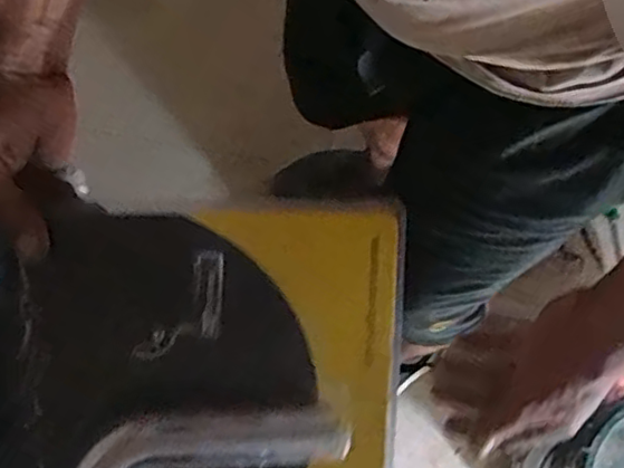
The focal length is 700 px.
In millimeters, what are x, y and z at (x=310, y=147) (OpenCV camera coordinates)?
(-6, -160, 1350)

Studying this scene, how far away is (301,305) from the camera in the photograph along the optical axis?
45.0cm

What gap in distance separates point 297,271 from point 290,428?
10.0 cm

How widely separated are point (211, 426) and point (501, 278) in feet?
1.162

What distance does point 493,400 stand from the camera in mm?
518

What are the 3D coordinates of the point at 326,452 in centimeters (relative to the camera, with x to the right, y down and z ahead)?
(0.8, 13.9, 43.2)

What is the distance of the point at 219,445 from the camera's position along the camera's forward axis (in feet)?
1.409

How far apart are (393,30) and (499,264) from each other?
30.8 cm

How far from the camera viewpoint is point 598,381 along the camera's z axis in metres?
0.457

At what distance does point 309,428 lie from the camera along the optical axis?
438 millimetres

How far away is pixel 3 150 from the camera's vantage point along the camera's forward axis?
387 millimetres

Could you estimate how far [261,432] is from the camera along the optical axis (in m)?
0.434

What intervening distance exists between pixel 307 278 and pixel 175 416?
0.401 feet

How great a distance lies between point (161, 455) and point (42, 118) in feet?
0.716

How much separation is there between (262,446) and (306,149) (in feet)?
3.163

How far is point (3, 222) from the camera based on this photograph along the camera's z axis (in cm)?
39.8

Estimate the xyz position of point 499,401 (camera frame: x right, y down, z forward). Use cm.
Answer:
(13.4, 12.3, 50.7)

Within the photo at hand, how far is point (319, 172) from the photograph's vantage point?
1274mm
